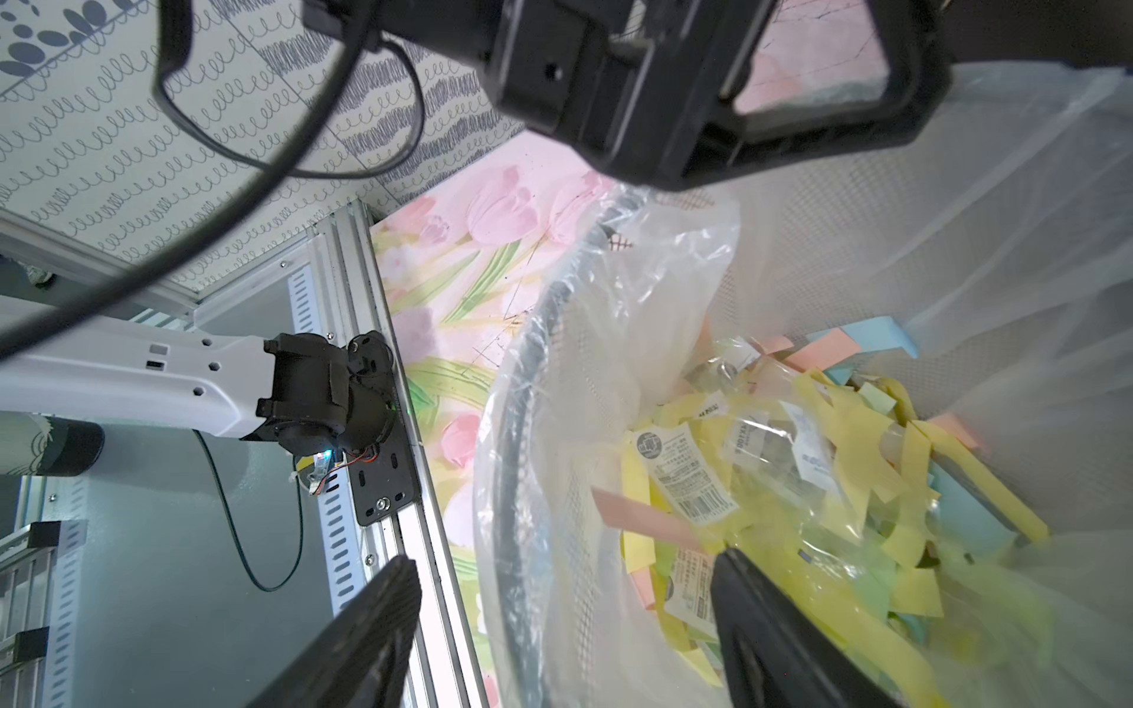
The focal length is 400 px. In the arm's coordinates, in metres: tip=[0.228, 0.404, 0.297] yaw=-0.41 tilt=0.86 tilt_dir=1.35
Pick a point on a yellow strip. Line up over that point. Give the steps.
Yellow strip: pixel (1017, 512)
Spot straight below the gripper: (603, 547)
Offset right in the picture ≈ 0.187 m
Offset up in the picture ≈ 0.015 m
Picture right, in the arm's axes = (cos(yaw), sin(yaw)) = (cos(-0.41), sin(-0.41)) = (0.917, -0.399)
Picture up, in the arm's axes = (-sin(yaw), cos(yaw)) = (0.399, 0.917)
Move = offset right * picture right + offset up * picture up = 0.187 * (0.917, -0.399) + 0.015 * (0.399, 0.917) = (0.177, -0.061) m
New position = tip + move = (0.228, 0.404) + (0.177, -0.061) = (0.405, 0.343) m
Distance to move = sqrt(0.177^2 + (-0.061)^2) = 0.187 m
Already lined up (within 0.02 m)? 0.187 >= 0.02, so no
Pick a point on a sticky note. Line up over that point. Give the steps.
Sticky note: pixel (875, 333)
Spot straight below the gripper: (603, 547)
Offset right in the picture ≈ 0.151 m
Offset up in the picture ≈ 0.103 m
Picture right, in the arm's axes = (cos(yaw), sin(yaw)) = (cos(-0.41), sin(-0.41)) = (0.917, -0.399)
Picture up, in the arm's axes = (-sin(yaw), cos(yaw)) = (0.399, 0.917)
Move = offset right * picture right + offset up * picture up = 0.151 * (0.917, -0.399) + 0.103 * (0.399, 0.917) = (0.180, 0.034) m
New position = tip + move = (0.228, 0.404) + (0.180, 0.034) = (0.408, 0.438) m
Distance to move = sqrt(0.180^2 + 0.034^2) = 0.183 m
Already lined up (within 0.02 m)? 0.183 >= 0.02, so no
